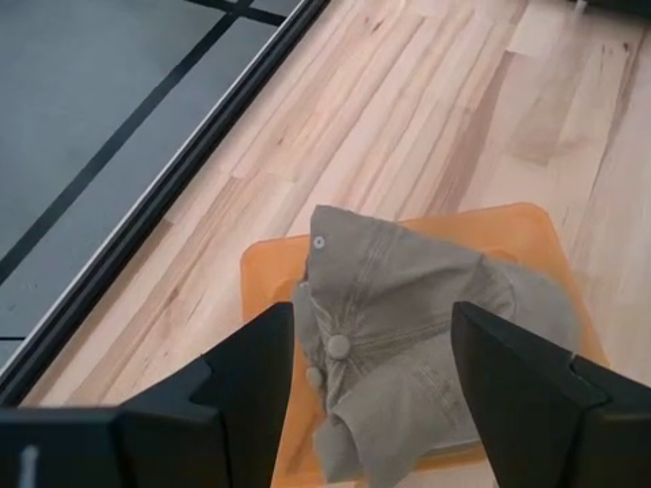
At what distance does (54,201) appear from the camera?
173.0 cm

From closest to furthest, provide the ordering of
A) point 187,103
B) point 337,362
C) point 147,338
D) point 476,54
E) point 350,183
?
1. point 337,362
2. point 147,338
3. point 350,183
4. point 476,54
5. point 187,103

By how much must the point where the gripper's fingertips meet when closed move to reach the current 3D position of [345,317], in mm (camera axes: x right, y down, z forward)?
(1, 30, 191)

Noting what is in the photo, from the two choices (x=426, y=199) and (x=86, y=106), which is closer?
(x=426, y=199)

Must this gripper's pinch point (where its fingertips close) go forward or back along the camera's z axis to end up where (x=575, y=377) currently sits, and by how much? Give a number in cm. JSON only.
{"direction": "back", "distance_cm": 4.3}

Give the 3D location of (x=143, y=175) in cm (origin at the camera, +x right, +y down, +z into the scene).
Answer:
(-71.6, -26.9, 174.3)

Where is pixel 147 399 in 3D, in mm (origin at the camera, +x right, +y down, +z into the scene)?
(-25, 22, 62)

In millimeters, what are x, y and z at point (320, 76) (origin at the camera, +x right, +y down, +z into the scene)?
(-5, -211, 556)

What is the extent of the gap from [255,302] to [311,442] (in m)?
0.122

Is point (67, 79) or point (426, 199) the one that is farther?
point (67, 79)

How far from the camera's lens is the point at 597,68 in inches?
20.09

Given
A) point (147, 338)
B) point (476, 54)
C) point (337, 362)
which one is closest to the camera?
point (337, 362)

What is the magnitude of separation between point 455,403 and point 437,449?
0.186 ft

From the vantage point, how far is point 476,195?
44.9cm

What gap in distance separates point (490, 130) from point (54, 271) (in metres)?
1.595

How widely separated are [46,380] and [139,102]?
179.8 centimetres

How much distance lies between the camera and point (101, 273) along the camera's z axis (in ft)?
1.449

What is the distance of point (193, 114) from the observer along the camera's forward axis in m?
1.872

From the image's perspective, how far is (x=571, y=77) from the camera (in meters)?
0.508

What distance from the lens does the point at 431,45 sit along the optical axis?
0.559 m

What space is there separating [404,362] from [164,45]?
7.436ft

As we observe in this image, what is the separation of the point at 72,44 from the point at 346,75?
2.221 metres

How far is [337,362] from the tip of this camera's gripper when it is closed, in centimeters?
19.0

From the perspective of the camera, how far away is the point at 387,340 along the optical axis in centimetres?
29.1

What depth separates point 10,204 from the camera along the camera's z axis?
1.745 meters

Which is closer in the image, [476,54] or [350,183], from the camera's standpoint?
[350,183]

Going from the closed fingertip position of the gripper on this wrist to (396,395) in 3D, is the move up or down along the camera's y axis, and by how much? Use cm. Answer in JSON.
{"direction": "down", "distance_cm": 6.1}
